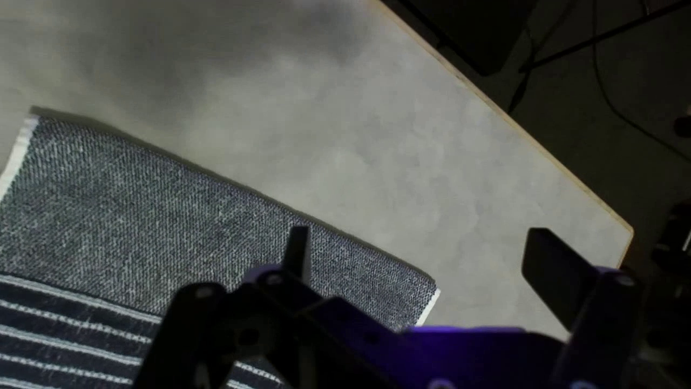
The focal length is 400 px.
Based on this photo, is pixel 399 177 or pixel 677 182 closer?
pixel 399 177

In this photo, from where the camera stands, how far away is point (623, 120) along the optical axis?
1.829 metres

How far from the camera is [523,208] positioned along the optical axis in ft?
1.737

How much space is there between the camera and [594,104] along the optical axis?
1.749 metres

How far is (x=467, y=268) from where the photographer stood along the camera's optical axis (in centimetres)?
50.2

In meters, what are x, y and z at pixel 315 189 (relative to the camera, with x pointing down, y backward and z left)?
(-0.008, -0.418, 0.032)

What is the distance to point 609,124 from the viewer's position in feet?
5.894

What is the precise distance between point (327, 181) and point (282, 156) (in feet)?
0.181

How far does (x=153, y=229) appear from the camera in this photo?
354mm

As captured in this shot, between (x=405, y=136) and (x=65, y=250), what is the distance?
344 millimetres

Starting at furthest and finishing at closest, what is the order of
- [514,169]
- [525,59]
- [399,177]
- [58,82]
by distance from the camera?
[525,59] → [514,169] → [399,177] → [58,82]

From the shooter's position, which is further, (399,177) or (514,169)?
(514,169)

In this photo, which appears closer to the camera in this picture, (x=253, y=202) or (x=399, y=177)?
(x=253, y=202)

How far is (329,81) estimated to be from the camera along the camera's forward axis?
0.412m

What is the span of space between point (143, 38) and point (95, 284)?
217 millimetres

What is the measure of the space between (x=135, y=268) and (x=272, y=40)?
0.812 feet

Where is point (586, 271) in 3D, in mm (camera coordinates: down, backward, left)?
(24, -126, -77)

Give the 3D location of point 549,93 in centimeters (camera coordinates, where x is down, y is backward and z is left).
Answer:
(-42.8, -164.2, -84.2)

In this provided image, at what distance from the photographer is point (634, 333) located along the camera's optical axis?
0.087 m

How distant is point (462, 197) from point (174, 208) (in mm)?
327

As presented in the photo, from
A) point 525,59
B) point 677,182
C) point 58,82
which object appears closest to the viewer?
point 58,82

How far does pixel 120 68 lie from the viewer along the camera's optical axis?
0.343m

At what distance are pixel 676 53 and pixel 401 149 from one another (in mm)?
2224
